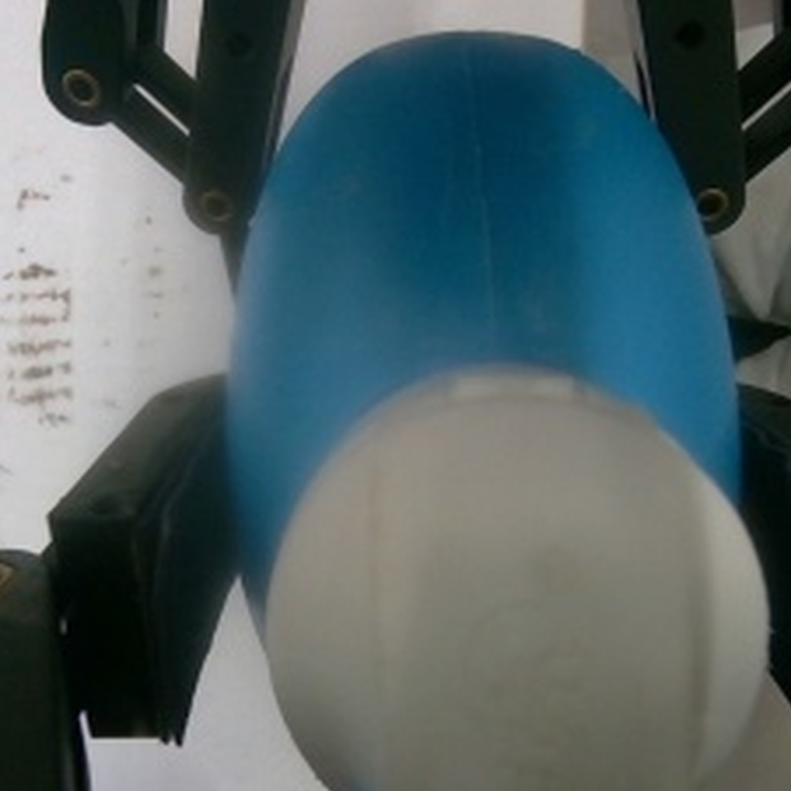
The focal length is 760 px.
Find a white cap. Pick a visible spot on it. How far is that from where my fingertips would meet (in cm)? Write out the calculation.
Where the fingertips would meet: pixel (457, 453), depth ≈ 11.4 cm
White cap: pixel (519, 607), depth ≈ 5.4 cm
Forward = object depth − fingertip depth = 5.4 − 11.4 = -6.0 cm
Right of the fingertips ≈ -0.1 cm
Down from the fingertips ≈ 0.7 cm
Straight-line distance = √(forward² + right² + down²) = √((-6.0)² + (-0.1)² + 0.7²) = 6.0 cm
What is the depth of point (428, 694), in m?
0.055
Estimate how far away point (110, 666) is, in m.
0.072
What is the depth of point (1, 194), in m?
0.340
